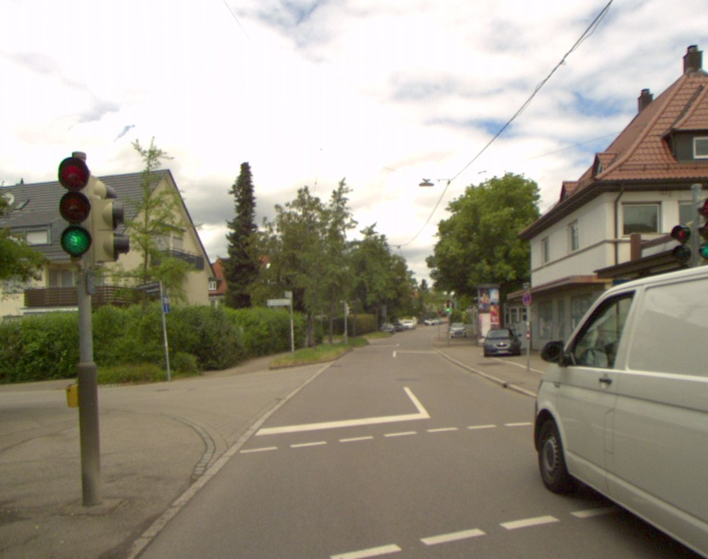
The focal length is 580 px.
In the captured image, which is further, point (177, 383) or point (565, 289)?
point (565, 289)

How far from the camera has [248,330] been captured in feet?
98.2

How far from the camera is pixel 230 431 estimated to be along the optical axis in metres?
9.65

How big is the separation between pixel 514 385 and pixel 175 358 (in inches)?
605

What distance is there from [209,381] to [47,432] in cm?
1067

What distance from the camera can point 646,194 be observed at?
21201 mm

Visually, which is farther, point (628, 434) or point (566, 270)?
point (566, 270)

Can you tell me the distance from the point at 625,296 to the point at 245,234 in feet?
123

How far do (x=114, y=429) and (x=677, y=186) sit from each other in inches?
793

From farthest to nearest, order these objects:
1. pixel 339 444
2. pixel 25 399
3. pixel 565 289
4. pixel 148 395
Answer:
pixel 565 289 > pixel 25 399 > pixel 148 395 > pixel 339 444

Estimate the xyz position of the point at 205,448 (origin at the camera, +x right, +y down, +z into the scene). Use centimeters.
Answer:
(-217, 249, 824)

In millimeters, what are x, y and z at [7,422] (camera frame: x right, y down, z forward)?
(-7316, 3045, 11957)

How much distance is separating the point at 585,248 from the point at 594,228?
114 centimetres

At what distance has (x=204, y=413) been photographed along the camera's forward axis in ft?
39.0

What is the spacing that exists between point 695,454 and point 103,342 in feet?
72.3

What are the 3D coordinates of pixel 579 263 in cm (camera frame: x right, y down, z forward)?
(947, -56, 2467)

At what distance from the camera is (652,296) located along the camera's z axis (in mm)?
18845

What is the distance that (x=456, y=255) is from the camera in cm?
3936

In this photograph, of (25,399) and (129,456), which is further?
(25,399)

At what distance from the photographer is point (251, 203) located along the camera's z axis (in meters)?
52.1

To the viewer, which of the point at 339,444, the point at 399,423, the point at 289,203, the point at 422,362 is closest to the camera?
the point at 339,444

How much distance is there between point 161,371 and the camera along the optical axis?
825 inches

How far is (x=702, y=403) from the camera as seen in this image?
10.0 feet
